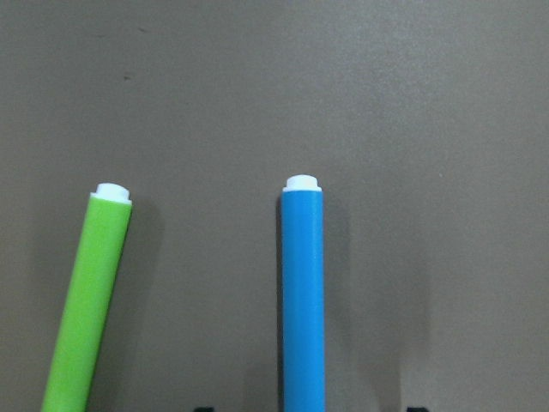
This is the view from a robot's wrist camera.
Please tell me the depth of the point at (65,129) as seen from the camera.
Approx. 16.4cm.
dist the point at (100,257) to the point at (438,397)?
Approx. 14.3cm.
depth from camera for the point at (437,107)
Approx. 16.4cm.
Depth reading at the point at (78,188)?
Approx. 16.2cm.
